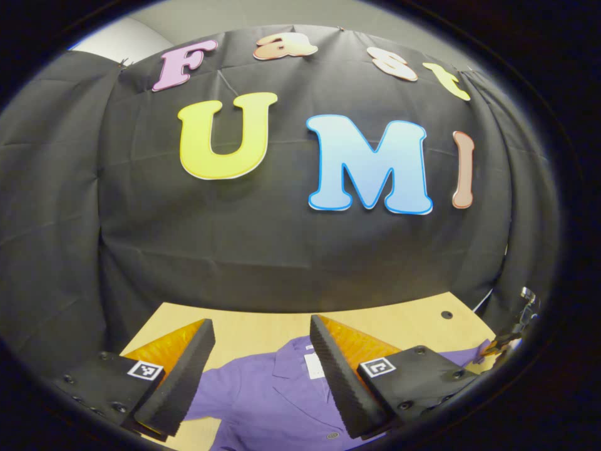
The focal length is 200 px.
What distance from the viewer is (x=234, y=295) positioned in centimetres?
65.2

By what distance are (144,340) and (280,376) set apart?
418 millimetres

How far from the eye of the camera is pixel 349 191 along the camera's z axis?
58.2 cm

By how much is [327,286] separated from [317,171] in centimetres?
42.9

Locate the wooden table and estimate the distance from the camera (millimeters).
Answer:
[249, 332], 517 millimeters

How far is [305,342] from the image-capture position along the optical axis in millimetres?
477

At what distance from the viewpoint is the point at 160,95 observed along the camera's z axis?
54.9cm

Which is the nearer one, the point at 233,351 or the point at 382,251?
the point at 233,351

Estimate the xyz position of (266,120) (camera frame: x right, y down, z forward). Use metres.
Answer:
(-0.097, -0.402, 0.576)

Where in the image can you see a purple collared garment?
(273,400)

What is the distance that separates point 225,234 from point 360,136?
575 millimetres

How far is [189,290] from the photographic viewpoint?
65.5cm

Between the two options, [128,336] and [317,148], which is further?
[128,336]

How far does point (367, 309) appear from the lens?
0.672 meters

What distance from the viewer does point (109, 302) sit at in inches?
24.20

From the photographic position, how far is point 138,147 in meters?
0.579

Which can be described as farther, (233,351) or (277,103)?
(277,103)

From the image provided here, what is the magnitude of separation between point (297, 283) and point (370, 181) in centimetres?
43.8

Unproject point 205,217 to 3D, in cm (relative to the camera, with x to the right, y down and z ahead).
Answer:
(-31.9, -3.3, 61.1)
